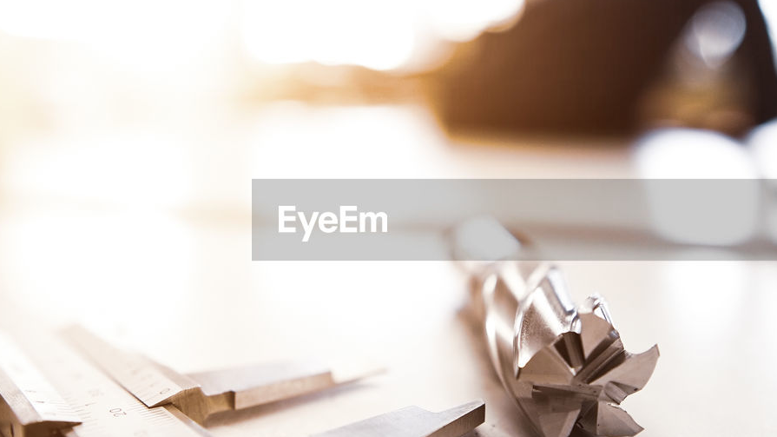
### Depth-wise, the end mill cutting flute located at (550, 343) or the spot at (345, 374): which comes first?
Closer: the end mill cutting flute located at (550, 343)

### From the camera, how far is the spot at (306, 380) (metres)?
0.162 metres from the camera.

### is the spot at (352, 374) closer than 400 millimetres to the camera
Yes.

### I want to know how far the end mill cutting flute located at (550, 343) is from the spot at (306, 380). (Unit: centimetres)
My estimate is 5.2 centimetres.

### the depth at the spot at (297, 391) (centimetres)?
I'd estimate 16.2 centimetres.

